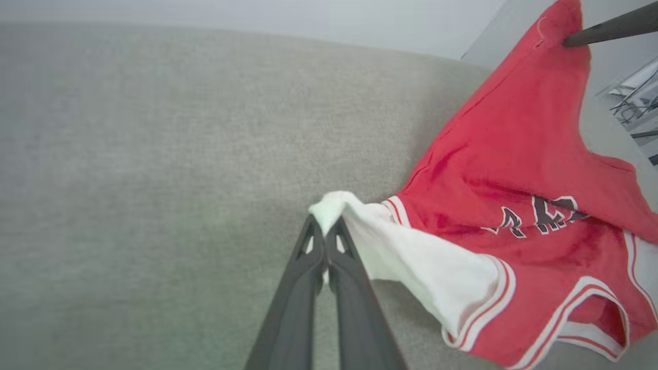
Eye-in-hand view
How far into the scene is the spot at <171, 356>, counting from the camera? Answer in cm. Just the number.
12.8
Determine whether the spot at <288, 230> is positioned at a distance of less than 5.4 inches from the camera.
no
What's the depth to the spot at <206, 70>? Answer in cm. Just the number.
22.8
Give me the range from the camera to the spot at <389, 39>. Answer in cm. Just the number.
51.7
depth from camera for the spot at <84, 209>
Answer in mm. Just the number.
149
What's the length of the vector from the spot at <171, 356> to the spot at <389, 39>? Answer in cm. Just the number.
58.3
